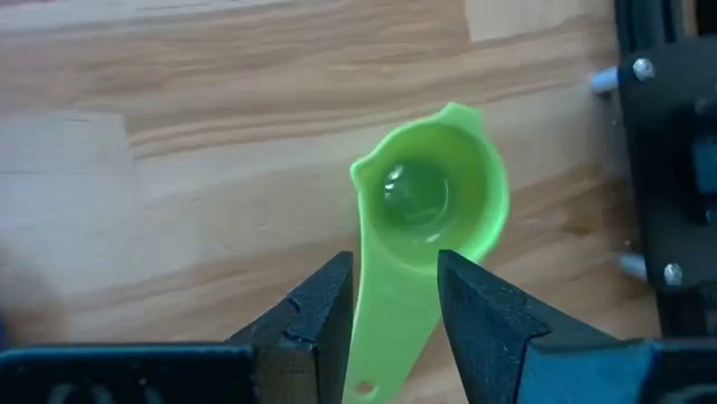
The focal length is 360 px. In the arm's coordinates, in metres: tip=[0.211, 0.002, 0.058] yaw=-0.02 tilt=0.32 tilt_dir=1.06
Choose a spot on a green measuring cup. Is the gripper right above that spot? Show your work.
Green measuring cup: pixel (429, 180)
Going straight down, the gripper lands at: (375, 240)
Offset right in the picture ≈ 0.028 m
Offset up in the picture ≈ 0.025 m
Picture right, in the arm's axes = (cos(yaw), sin(yaw)) = (cos(-0.02), sin(-0.02)) = (1.000, -0.020)
Picture up, in the arm's axes = (-sin(yaw), cos(yaw)) = (0.020, 1.000)
Move = offset right · picture right + offset up · picture up = 0.028 · (1.000, -0.020) + 0.025 · (0.020, 1.000) = (0.029, 0.024) m
Goal = tip + move = (0.211, 0.002) + (0.029, 0.024) = (0.240, 0.026) m
Distance to move = √(0.029² + 0.024²) = 0.038 m
Lined up (within 0.02 m)? 0.038 ≥ 0.02, so no
